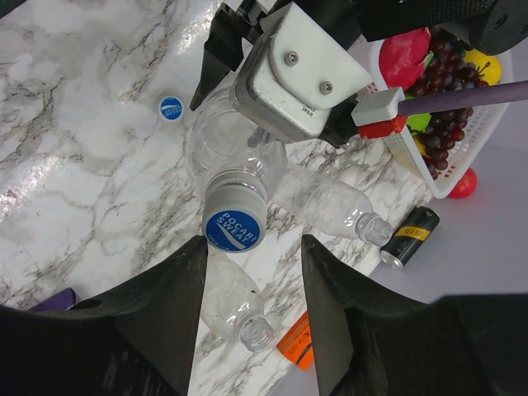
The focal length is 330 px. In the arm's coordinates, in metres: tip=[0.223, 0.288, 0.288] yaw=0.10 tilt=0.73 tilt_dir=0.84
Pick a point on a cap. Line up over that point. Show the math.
Cap: at (235, 210)
Going straight down, the gripper lands at: (251, 241)
Offset right in the image ≈ -0.007 m
Offset up in the image ≈ 0.017 m
Image right, in the arm's axes = (cos(yaw), sin(yaw)) = (cos(0.10), sin(0.10)) = (0.995, 0.100)
Image up, in the arm's axes = (-sin(yaw), cos(yaw)) = (-0.100, 0.995)
Move = offset right · image right + offset up · image up = -0.007 · (0.995, 0.100) + 0.017 · (-0.100, 0.995) = (-0.009, 0.016) m
Target = tip + move = (0.223, 0.288) + (-0.009, 0.016) = (0.214, 0.304) m
Length of the move = √((-0.009)² + 0.016²) = 0.018 m
Lined up before moving (within 0.02 m)? 0.018 < 0.02, so yes
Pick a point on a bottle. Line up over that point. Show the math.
Bottle: at (331, 205)
Going straight down, the gripper lands at: (251, 241)
Offset right in the image ≈ 0.175 m
Offset up in the image ≈ -0.072 m, after correcting for the viewing angle (in raw pixels, the point is above the landing spot)
Image right, in the arm's axes = (cos(yaw), sin(yaw)) = (cos(0.10), sin(0.10)) = (0.995, 0.100)
Image up, in the arm's axes = (-sin(yaw), cos(yaw)) = (-0.100, 0.995)
Move = offset right · image right + offset up · image up = 0.175 · (0.995, 0.100) + (-0.072) · (-0.100, 0.995) = (0.181, -0.054) m
Target = tip + move = (0.223, 0.288) + (0.181, -0.054) = (0.404, 0.234) m
Length of the move = √(0.181² + (-0.054)²) = 0.189 m
Lined up before moving (within 0.02 m)? 0.189 ≥ 0.02, so no
